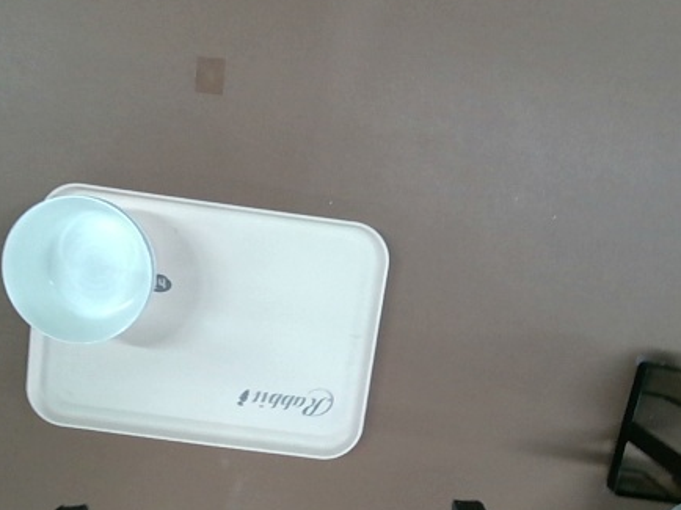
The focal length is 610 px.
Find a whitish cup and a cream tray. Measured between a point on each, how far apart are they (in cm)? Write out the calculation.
Whitish cup: pixel (77, 270), depth ~ 52.1 cm
Cream tray: pixel (276, 347), depth ~ 55.1 cm
Difference across the image ~ 18.3 cm
Depth difference = 55.1 - 52.1 = 3.0 cm
Total distance = sqrt(difference across the image**2 + depth difference**2) = sqrt(18.3**2 + 3.0**2) = 18.5 cm
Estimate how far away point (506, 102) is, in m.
0.52
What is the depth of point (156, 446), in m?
0.56
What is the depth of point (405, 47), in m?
0.51
